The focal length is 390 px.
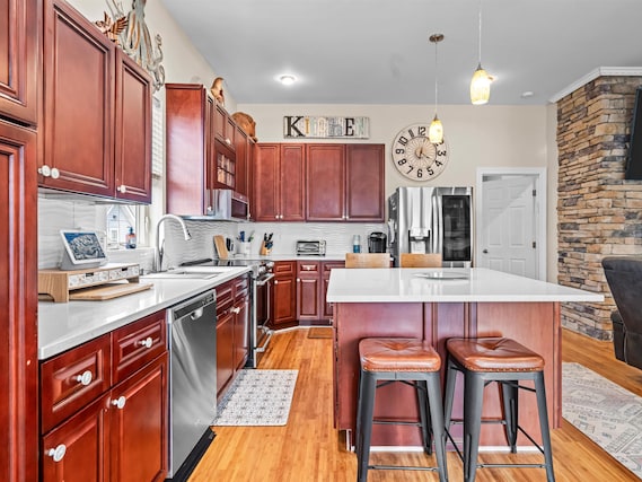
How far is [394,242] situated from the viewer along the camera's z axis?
4.70m

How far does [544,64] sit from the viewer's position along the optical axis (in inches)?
156

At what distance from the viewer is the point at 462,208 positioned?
461cm

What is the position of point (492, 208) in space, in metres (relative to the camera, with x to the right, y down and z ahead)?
(2.41, -0.46, 5.36)

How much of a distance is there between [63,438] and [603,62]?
5.15 metres

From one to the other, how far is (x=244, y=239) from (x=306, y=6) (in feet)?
9.80

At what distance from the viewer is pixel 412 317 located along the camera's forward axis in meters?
1.98

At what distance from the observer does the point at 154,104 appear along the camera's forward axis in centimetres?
285

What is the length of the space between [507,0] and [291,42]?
1.81 m

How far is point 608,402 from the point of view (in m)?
2.54

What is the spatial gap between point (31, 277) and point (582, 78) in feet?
17.3

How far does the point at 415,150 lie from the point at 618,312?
121 inches

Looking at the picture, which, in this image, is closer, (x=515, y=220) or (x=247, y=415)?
(x=247, y=415)

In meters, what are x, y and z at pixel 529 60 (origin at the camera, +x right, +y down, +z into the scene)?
(2.12, -1.83, 3.86)

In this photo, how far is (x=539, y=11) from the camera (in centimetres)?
301

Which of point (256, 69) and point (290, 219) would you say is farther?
point (290, 219)

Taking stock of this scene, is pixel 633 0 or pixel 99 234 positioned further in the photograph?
pixel 633 0

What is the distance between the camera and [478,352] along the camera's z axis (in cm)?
166

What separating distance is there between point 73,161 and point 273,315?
10.3 feet

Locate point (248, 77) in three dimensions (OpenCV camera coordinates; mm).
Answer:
(-805, -1836, 4395)

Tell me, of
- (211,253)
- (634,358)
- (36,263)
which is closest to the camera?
(36,263)

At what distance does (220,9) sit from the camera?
3087mm

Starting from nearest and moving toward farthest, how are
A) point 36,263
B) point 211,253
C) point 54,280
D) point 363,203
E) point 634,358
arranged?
point 36,263 < point 54,280 < point 634,358 < point 211,253 < point 363,203
